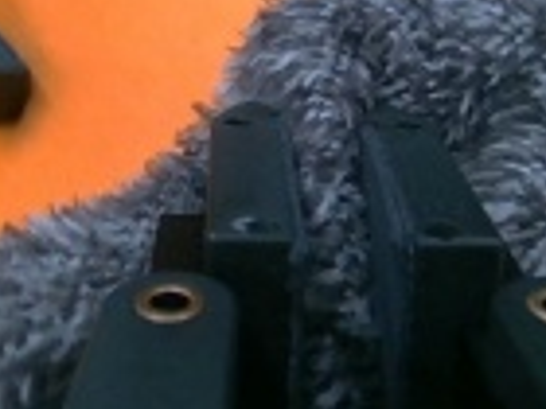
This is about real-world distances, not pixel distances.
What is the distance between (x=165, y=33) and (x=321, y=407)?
7.6 cm

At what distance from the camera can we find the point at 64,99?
0.141 metres

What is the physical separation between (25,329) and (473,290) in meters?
0.042

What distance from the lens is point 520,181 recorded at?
100mm

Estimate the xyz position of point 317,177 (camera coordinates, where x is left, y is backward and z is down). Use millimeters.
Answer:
(-5, -91, -3)

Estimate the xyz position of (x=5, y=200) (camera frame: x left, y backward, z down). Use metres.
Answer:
(0.044, -0.139, -0.001)

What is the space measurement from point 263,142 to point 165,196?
1.4 cm

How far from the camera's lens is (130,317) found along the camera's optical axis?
6.6cm

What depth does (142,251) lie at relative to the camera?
90 mm

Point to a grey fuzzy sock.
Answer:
(458, 48)

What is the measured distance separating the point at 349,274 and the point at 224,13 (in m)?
0.064

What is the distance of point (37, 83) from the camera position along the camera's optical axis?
144mm

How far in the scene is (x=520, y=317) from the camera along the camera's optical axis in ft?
0.224

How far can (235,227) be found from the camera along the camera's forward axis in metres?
0.073

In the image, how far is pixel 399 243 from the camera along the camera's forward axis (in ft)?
0.245
